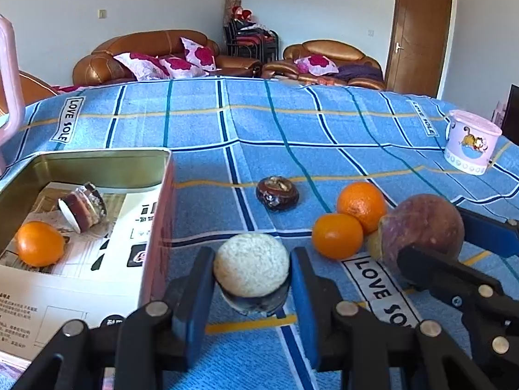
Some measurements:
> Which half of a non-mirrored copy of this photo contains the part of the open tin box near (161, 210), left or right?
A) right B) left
B)
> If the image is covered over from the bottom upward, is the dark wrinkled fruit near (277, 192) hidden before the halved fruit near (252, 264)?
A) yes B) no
B)
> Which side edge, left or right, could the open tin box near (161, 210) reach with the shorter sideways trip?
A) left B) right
A)
